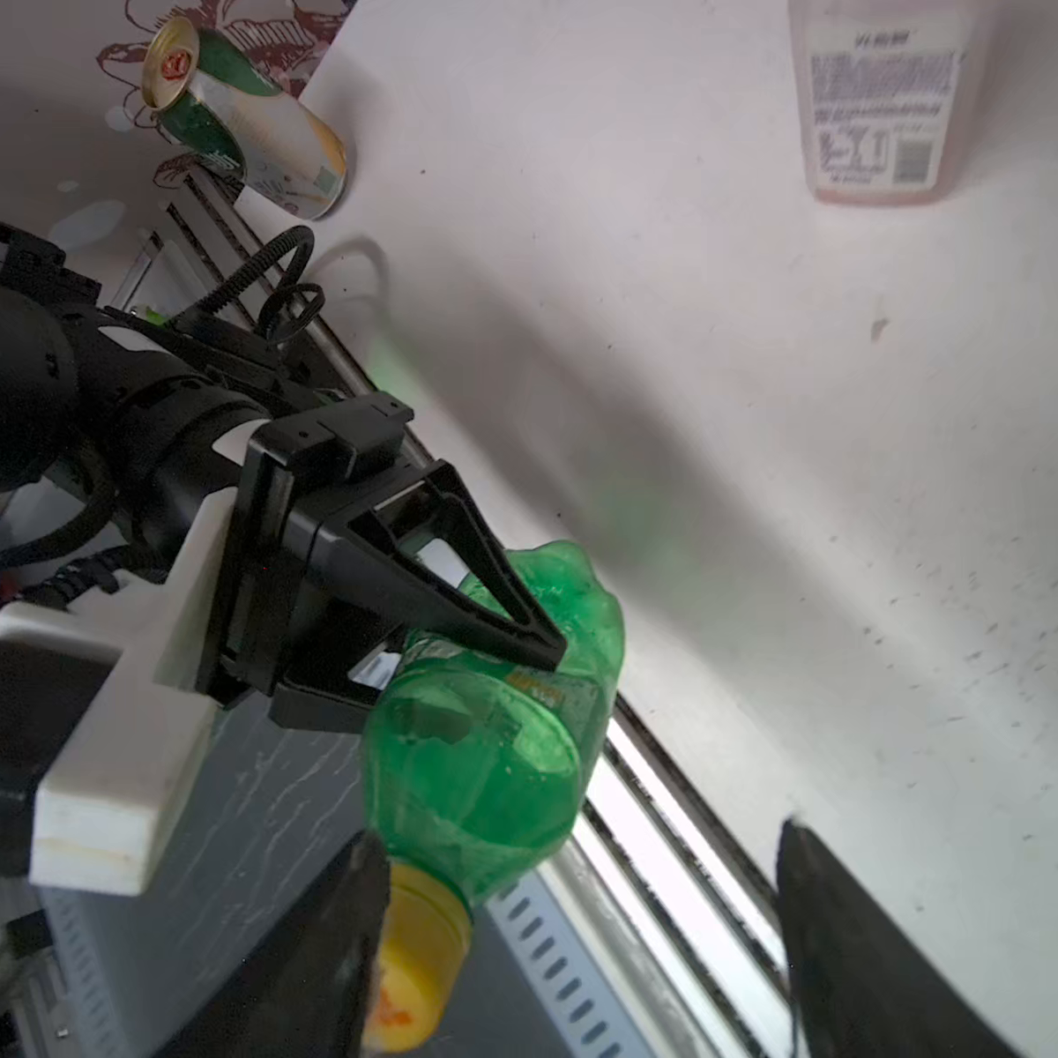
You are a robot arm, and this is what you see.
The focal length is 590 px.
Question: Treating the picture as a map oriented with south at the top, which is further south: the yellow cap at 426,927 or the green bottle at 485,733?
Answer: the green bottle

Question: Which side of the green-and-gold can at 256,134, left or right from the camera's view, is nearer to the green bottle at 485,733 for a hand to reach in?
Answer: right

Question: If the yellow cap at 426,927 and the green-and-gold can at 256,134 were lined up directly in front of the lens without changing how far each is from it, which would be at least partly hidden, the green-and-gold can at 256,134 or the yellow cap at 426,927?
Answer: the green-and-gold can

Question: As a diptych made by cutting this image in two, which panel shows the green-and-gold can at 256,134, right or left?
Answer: left

